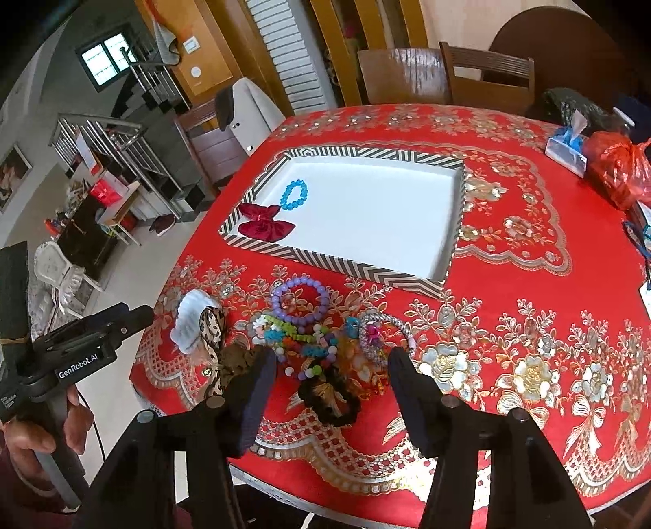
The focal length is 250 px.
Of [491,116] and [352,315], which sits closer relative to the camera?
[352,315]

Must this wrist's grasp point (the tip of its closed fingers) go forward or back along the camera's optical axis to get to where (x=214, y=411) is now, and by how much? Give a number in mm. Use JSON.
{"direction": "back", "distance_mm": 61}

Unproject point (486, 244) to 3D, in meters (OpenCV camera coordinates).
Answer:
(0.200, -0.056, 0.268)

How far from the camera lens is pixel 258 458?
0.215 metres

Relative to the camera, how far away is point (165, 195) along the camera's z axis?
73.46 inches

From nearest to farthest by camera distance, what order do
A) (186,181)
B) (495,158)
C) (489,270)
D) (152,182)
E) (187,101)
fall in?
1. (489,270)
2. (495,158)
3. (152,182)
4. (186,181)
5. (187,101)

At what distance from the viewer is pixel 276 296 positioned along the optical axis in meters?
0.304

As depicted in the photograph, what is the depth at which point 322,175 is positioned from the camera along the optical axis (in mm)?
412

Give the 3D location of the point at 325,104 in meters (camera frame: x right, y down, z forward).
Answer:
(-0.014, -0.898, 0.985)

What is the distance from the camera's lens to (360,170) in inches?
15.55

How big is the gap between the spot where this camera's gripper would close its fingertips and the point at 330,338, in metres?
0.129

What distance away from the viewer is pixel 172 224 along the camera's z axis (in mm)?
1997

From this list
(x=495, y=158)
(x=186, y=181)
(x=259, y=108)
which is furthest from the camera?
(x=186, y=181)

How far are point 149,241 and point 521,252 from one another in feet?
9.008

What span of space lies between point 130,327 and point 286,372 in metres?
0.160

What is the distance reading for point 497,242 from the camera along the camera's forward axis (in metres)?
0.265

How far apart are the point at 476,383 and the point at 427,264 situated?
5.65 inches

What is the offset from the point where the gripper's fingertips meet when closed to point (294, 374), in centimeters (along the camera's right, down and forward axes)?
(-3.6, 5.3, 12.2)

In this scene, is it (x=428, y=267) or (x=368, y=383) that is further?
(x=428, y=267)

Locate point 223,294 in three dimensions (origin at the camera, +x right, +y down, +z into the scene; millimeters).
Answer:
(-150, 9, 339)

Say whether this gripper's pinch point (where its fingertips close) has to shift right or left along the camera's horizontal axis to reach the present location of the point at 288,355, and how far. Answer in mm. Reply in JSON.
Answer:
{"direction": "left", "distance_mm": 45}

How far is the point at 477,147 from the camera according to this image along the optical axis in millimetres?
369

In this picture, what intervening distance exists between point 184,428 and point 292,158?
0.494 metres

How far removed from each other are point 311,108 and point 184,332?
1.209 meters

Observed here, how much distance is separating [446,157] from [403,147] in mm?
129

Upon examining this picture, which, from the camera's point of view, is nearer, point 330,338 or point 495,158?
point 330,338

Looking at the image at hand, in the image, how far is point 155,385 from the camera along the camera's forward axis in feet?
0.960
